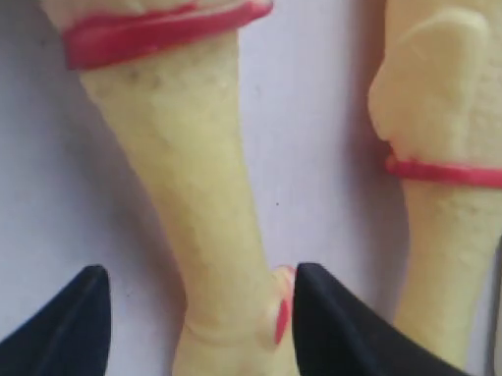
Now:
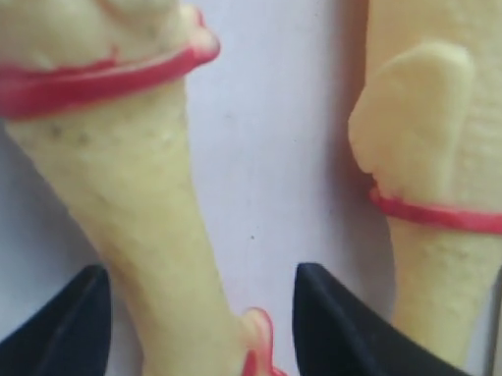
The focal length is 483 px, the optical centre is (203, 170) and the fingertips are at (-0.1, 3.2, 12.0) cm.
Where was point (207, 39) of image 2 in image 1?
out of view
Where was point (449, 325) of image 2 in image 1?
[462, 276]
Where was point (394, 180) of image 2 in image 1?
[410, 143]
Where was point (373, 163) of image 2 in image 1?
[391, 129]
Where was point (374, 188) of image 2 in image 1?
[391, 156]
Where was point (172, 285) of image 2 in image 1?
[220, 228]
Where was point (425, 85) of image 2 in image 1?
[444, 50]
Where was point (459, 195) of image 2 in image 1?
[472, 153]
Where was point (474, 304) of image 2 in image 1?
[485, 256]
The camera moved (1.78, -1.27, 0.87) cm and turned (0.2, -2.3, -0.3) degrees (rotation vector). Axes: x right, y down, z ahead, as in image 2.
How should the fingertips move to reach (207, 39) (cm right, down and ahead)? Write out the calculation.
Match in image 1: out of view, so can't triangulate
Estimated depth ~ 10.8 cm
Right of the camera = (x - centre x) * depth / focal length = (207 - 203) * 10.8 / 483 = 0.1 cm
Down from the camera = (y - centre y) * depth / focal length = (39 - 170) * 10.8 / 483 = -2.9 cm
Offset = (right, down, depth) - fingertips = (0.1, -2.9, 10.8) - (-0.1, 3.2, 12.0) = (0.2, -6.1, -1.2) cm
Would closing now pinch that exact spot? no
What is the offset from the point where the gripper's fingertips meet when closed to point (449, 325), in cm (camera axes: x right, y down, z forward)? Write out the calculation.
Match in image 1: (462, 276)
Lens distortion: small
Corrected for the turn = (462, 276) rotated by (-0.2, 2.3, 0.3) degrees = (487, 282)
Parallax in y = 282 - 325 = -43 px
Pixels from centre = 282 - 170 = 112 px
Depth = (focal length * move down - pixels from centre * move ahead) / parallax = (483 * (-1.27) - 112 * 0.87) / (-43) = (-613.41 - 97.44) / (-43) = -710.85 / (-43) = 16.5 cm
Right of the camera = (x - centre x) * depth / focal length = (449 - 203) * 16.5 / 483 = 8.4 cm
Down from the camera = (y - centre y) * depth / focal length = (325 - 170) * 16.5 / 483 = 5.3 cm
Offset = (right, down, depth) - fingertips = (8.4, 5.3, 16.5) - (-0.1, 3.2, 12.0) = (8.5, 2.1, 4.5) cm
Would closing now pinch that exact spot? no
